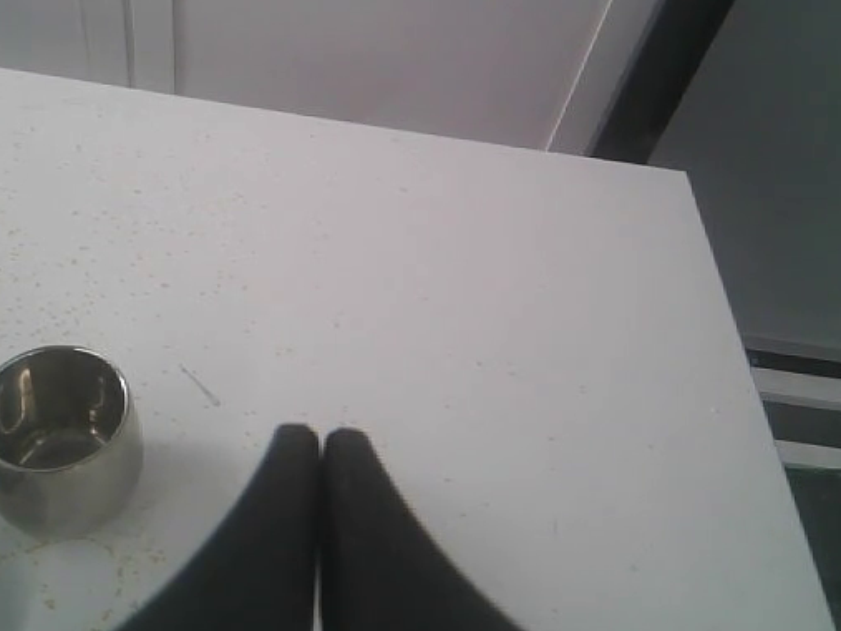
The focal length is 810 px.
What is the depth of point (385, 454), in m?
0.456
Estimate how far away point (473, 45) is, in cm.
97.6
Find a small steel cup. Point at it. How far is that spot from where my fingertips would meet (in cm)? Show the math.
Where the fingertips would meet: at (317, 488), depth: about 12.0 cm
Small steel cup: at (55, 424), depth: about 41.7 cm
Ahead = object depth - fingertip depth = 41.7 - 12.0 = 29.7 cm
Right of the fingertips: about -13.4 cm
Down from the fingertips: about 4.6 cm
Distance = sqrt(ahead^2 + right^2 + down^2) = sqrt(29.7^2 + (-13.4)^2 + 4.6^2) = 32.9 cm
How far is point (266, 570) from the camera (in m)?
0.077
